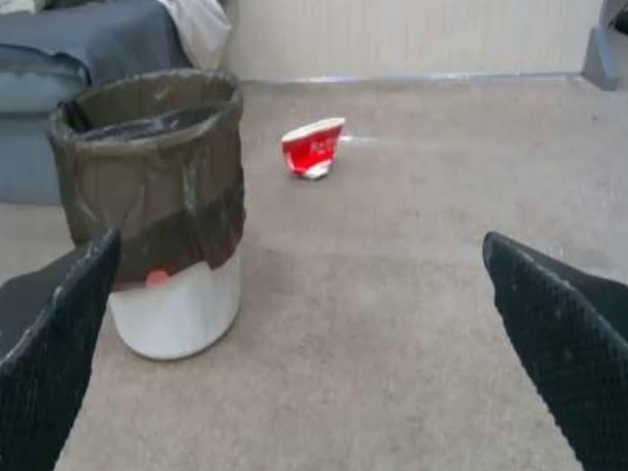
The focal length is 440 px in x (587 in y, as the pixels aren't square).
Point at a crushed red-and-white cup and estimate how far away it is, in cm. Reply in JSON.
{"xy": [310, 144], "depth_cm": 94.4}
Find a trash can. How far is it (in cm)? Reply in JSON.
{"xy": [145, 147], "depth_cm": 45.9}
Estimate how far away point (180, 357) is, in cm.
58.0
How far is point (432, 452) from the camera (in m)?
0.463
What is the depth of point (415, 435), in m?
0.482
